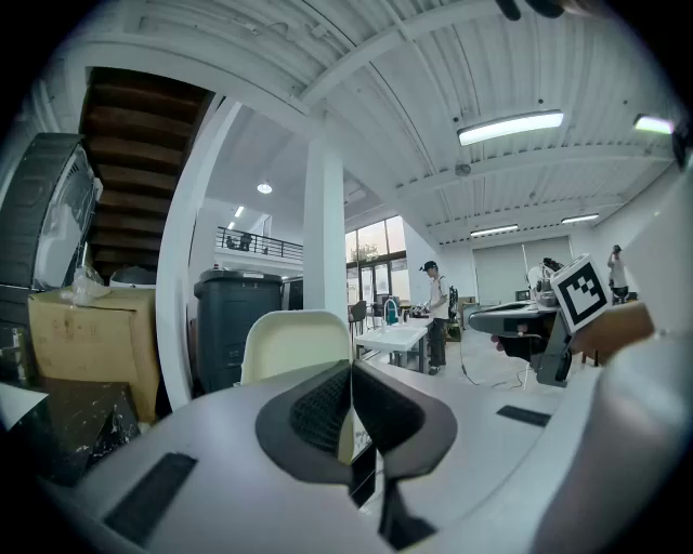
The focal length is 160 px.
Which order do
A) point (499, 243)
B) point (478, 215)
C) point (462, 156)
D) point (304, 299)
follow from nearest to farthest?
point (304, 299) → point (462, 156) → point (478, 215) → point (499, 243)

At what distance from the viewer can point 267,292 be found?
103.8cm

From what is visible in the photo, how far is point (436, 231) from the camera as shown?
12.645 feet

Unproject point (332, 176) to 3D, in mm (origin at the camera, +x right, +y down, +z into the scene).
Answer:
(-126, -815, 1185)

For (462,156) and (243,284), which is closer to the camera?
(243,284)

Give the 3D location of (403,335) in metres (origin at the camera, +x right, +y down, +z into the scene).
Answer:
(0.499, 0.528, 1.406)

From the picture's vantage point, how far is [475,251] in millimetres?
4552

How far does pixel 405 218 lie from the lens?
2967 millimetres

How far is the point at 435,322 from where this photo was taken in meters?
2.39

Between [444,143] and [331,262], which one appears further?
[444,143]

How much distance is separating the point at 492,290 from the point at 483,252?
4.090ft

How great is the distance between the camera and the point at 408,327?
6.008 ft

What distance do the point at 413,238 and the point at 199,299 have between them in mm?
5922

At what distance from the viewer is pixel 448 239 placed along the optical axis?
4.72m

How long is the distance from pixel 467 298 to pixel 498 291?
108.7 cm

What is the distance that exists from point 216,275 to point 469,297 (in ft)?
18.97

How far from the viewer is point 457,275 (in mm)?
4737
